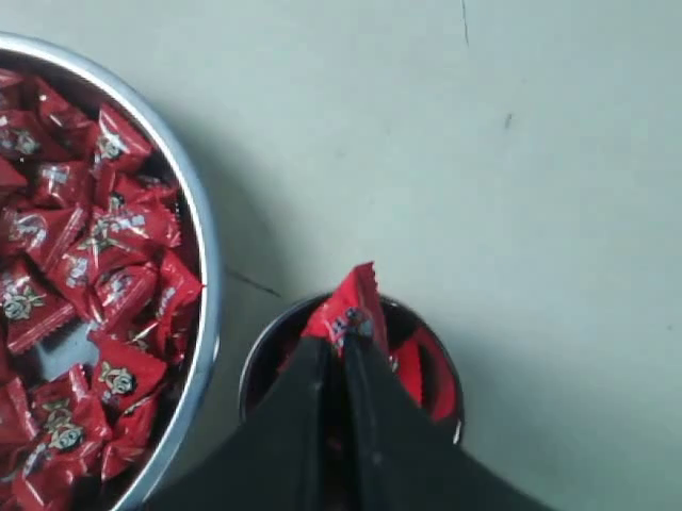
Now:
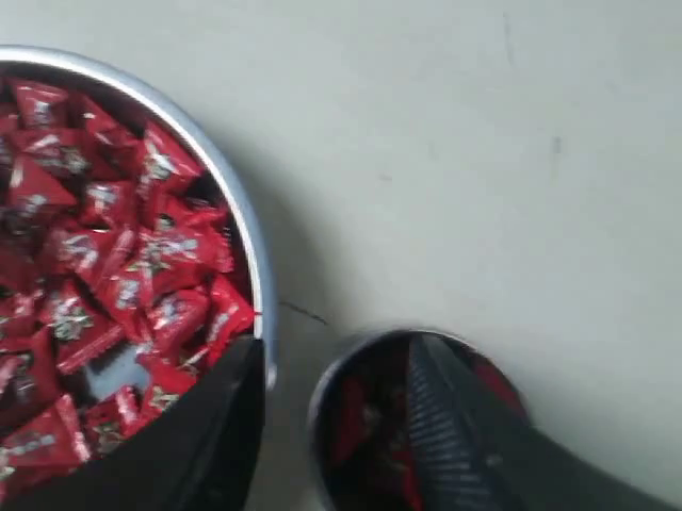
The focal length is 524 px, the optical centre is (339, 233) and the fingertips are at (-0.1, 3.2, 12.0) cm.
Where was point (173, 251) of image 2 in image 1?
[122, 228]
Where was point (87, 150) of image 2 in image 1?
[39, 132]
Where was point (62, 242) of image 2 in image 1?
[13, 222]
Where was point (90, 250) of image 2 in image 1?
[39, 229]
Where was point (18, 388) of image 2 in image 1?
out of view
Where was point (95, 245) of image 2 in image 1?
[45, 224]
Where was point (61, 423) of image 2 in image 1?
[10, 403]
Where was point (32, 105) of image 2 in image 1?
out of view
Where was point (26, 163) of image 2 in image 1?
out of view
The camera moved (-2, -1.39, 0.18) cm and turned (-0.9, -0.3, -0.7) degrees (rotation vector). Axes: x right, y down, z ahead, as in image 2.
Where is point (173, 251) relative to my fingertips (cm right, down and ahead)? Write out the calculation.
In image 1: (122, 228)
Lens distortion: small
With the camera's turn undone = (122, 228) rotated by (0.9, 0.3, 0.7) degrees = (125, 217)
Shift in x = 125 - 173 = -48 px
Pixels from centre = 125 - 339 = -214 px
Depth = (focal length * move right - pixels from centre * move ahead) / shift = (524 * (-2) - (-214) * 0.18) / (-48) = (-1048 - (-38.52)) / (-48) = -1009.48 / (-48) = 21.0 cm
Right of the camera = (x - centre x) * depth / focal length = (173 - 339) * 21.0 / 524 = -6.7 cm
Down from the camera = (y - centre y) * depth / focal length = (251 - 233) * 21.0 / 524 = 0.7 cm
From the fingertips = (right, down, depth) - fingertips = (-6.7, 0.7, 21.0) - (-0.1, 3.2, 12.0) = (-6.6, -2.5, 9.0) cm
Would closing now pinch that exact spot? no
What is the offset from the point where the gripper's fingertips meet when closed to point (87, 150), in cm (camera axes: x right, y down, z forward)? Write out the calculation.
In image 1: (39, 132)
Lens distortion: small
With the camera's turn undone = (39, 132) rotated by (0.9, 0.3, 0.7) degrees = (43, 120)
Shift in x = 43 - 87 = -44 px
Pixels from centre = 43 - 339 = -296 px
Depth = (focal length * move right - pixels from centre * move ahead) / shift = (524 * (-2) - (-296) * 0.18) / (-44) = (-1048 - (-53.28)) / (-44) = -994.72 / (-44) = 22.6 cm
Right of the camera = (x - centre x) * depth / focal length = (87 - 339) * 22.6 / 524 = -10.9 cm
Down from the camera = (y - centre y) * depth / focal length = (150 - 233) * 22.6 / 524 = -3.6 cm
From the fingertips = (right, down, depth) - fingertips = (-10.9, -3.6, 22.6) - (-0.1, 3.2, 12.0) = (-10.8, -6.8, 10.6) cm
Would closing now pinch that exact spot? no
